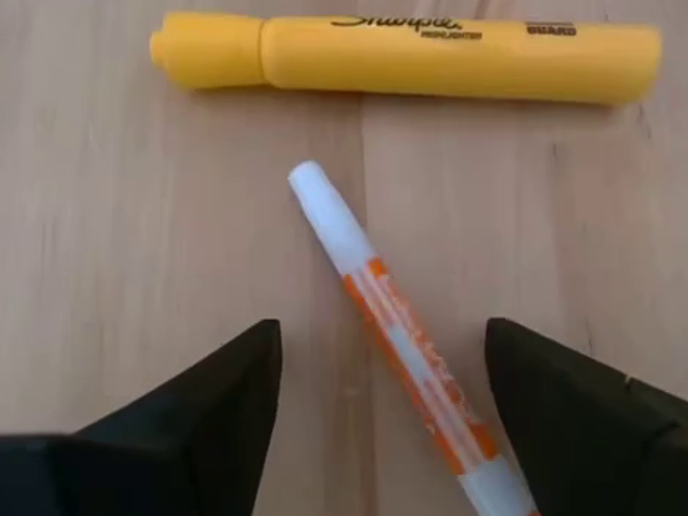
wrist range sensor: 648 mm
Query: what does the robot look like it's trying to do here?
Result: it seems to be lining up its gripper to pick up a marker from the table.
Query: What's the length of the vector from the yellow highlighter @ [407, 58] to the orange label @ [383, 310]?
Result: 5.7 cm
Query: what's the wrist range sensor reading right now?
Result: 648 mm
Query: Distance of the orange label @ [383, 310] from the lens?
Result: 10.4 cm
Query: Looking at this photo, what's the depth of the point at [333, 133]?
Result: 12.2 cm
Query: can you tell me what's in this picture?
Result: a yellow sharpie highlighter and a white and orange marker lie on a light wooden surface, with two dark gripper fingers reaching in from the bottom.
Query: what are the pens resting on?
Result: a light wooden surface
